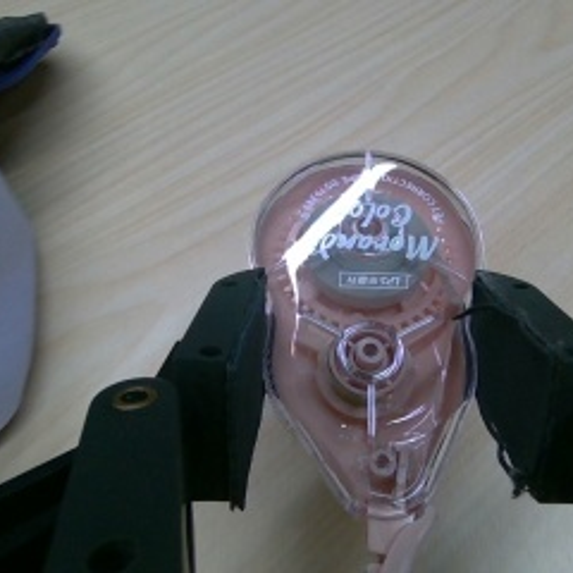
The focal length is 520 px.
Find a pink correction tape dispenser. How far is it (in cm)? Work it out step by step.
Location: (366, 244)
Edges: (366, 153), (366, 519)
Size in pixels = 519 - 153 = 366 px
Physical size: about 6.8 cm
Distance = focal length * physical size / size in pixels = 520 * 6.8 / 366 = 9.7 cm
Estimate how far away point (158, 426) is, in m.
0.06
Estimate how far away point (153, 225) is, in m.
0.18
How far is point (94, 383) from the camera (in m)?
0.15
